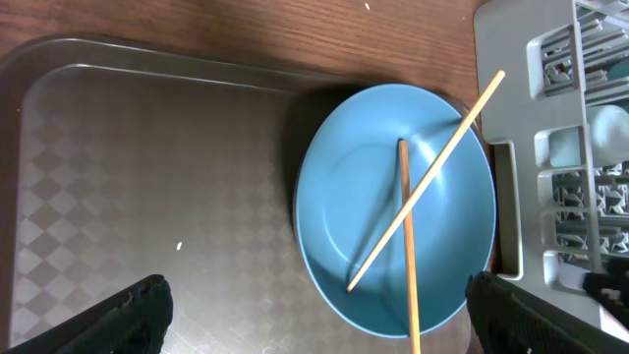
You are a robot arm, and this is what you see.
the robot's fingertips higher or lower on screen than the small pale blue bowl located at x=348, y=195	lower
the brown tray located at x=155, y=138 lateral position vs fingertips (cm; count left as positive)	+11.5
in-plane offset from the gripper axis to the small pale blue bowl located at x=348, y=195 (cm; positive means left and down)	-2.8, +6.8
